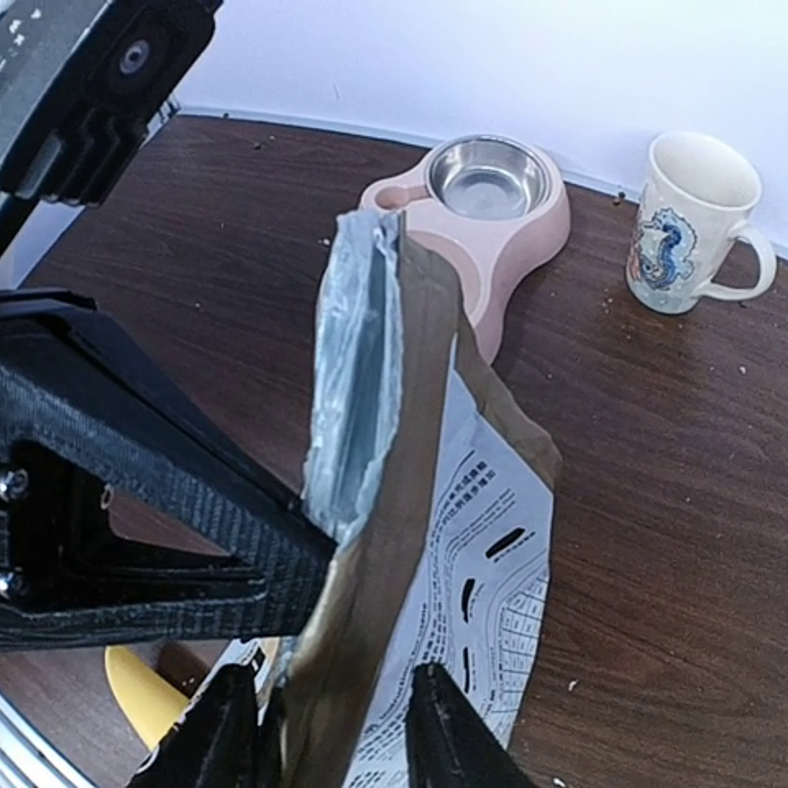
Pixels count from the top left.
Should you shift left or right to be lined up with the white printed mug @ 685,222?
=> right
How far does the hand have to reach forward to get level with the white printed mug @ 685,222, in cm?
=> approximately 29.3 centimetres
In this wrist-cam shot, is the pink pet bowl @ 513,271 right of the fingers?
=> yes
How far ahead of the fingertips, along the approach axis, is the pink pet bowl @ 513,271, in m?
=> approximately 0.396 metres
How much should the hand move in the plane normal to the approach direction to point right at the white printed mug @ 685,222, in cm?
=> right by 26.0 centimetres, then up by 6.5 centimetres
